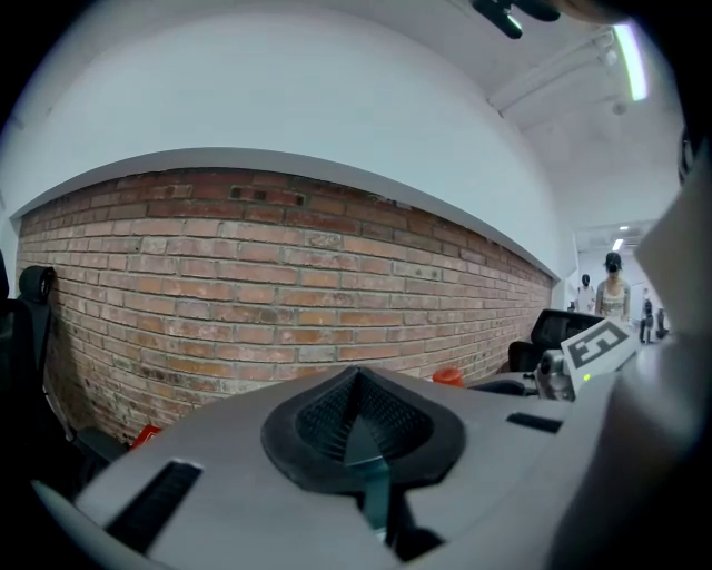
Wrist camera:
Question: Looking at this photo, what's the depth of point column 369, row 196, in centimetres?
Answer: roughly 53.7 centimetres

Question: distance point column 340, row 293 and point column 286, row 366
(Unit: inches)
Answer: roughly 11.1 inches

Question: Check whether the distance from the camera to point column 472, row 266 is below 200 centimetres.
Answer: yep

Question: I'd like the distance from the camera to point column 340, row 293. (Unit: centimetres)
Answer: roughly 51.2 centimetres

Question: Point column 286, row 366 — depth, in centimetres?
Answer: roughly 45.7 centimetres

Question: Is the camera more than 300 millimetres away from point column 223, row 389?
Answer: yep

